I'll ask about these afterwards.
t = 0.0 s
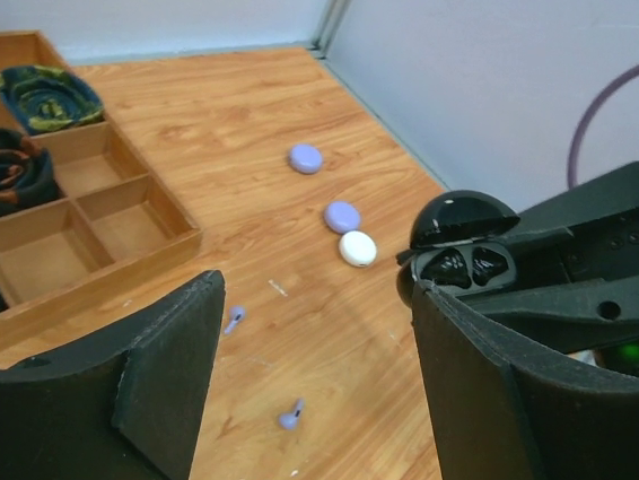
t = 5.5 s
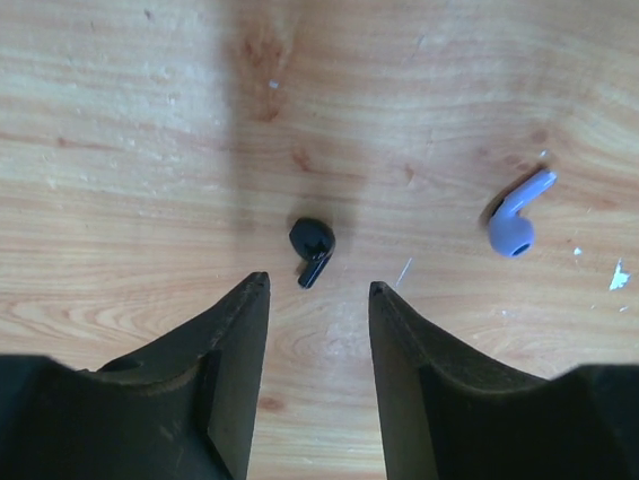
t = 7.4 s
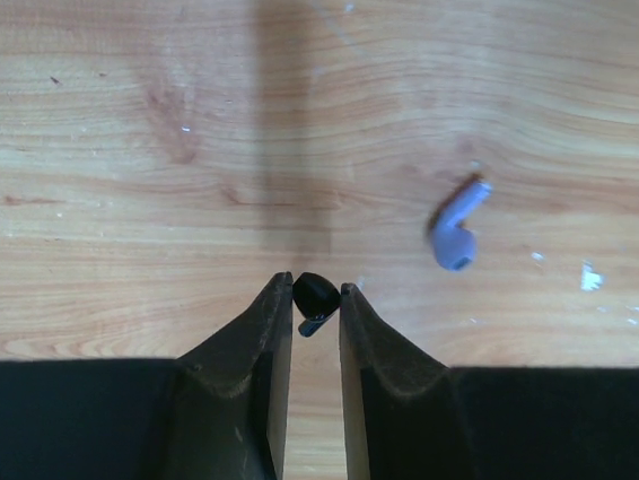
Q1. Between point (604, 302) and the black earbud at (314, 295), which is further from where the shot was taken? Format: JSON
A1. {"value": "point (604, 302)"}

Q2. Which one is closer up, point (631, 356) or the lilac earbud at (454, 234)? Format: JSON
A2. {"value": "lilac earbud at (454, 234)"}

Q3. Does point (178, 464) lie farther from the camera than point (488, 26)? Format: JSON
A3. {"value": false}

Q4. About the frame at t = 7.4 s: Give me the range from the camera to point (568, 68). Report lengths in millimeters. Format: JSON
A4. {"value_mm": 124}

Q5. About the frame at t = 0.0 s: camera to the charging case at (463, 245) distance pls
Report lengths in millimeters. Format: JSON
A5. {"value_mm": 172}

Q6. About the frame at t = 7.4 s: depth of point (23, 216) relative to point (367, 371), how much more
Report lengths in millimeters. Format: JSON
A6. {"value_mm": 82}

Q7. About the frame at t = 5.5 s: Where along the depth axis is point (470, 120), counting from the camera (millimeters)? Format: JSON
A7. {"value_mm": 140}

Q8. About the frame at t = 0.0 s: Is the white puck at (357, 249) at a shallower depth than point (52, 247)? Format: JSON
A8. {"value": false}

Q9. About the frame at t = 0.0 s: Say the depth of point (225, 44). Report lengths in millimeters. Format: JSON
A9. {"value_mm": 763}

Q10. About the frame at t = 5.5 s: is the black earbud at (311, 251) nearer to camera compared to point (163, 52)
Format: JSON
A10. {"value": false}

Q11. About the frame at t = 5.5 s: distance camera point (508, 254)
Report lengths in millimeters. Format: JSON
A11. {"value_mm": 154}

